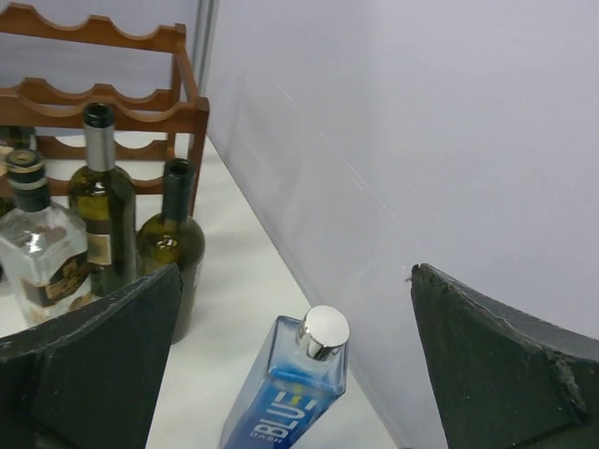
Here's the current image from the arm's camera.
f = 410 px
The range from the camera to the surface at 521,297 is 15.5 inches.
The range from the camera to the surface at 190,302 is 19.6 inches.
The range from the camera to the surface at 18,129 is 25.2 inches.
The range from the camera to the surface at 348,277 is 23.8 inches.
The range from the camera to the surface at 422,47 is 17.1 inches.
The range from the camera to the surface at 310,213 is 25.7 inches.
